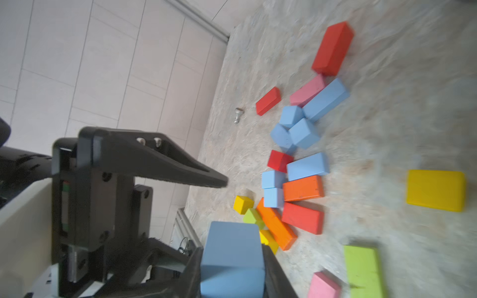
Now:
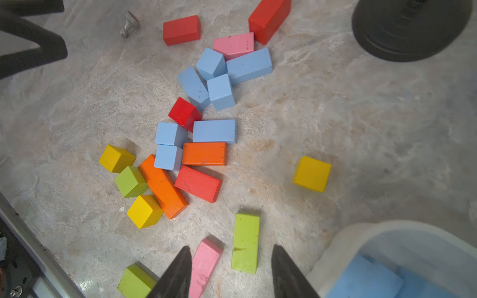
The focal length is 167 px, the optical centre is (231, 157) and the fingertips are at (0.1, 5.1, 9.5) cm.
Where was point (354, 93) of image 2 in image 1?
out of view
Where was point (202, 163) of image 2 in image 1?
[300, 197]
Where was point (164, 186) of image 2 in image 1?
[274, 222]
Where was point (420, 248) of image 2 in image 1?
out of view
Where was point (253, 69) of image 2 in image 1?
[328, 102]
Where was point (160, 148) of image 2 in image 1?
[265, 192]
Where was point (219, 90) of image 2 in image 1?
[299, 133]
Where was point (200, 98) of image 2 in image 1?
[288, 145]
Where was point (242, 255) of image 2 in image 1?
[363, 295]
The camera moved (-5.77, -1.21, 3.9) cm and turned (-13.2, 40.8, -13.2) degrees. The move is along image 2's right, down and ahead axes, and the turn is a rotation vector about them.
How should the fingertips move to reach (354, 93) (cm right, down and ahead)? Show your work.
In image 1: out of view, so can't triangulate
Depth ≈ 21.4 cm
Right of the camera ≈ 15.8 cm
Down from the camera ≈ -7.7 cm
Offset = (right, down, depth) - fingertips = (15.8, -7.7, 21.4) - (0.1, 5.1, 9.5) = (15.7, -12.8, 11.9) cm
Would the fingertips close on that exact spot? no
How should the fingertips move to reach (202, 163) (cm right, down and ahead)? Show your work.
In image 1: (300, 197)
Lens distortion: small
Corrected for the turn = (300, 197) rotated by (13.2, -40.8, 13.2) degrees = (170, 156)
Disparity in x = 170 - 202 = -32 px
Pixels from centre = 170 - 231 = -61 px
Depth = (focal length · move right - pixels from centre · move ahead) / disparity = (167 · (-5.77) - (-61) · 3.9) / (-32) = (-963.59 - (-237.9)) / (-32) = -725.69 / (-32) = 22.7 cm
Right of the camera = (x - centre x) · depth / focal length = (202 - 231) · 22.7 / 167 = -3.9 cm
Down from the camera = (y - centre y) · depth / focal length = (163 - 157) · 22.7 / 167 = 0.8 cm
Offset = (right, down, depth) - fingertips = (-3.9, 0.8, 22.7) - (0.1, 5.1, 9.5) = (-4.0, -4.3, 13.2) cm
Would the fingertips close on that exact spot? no
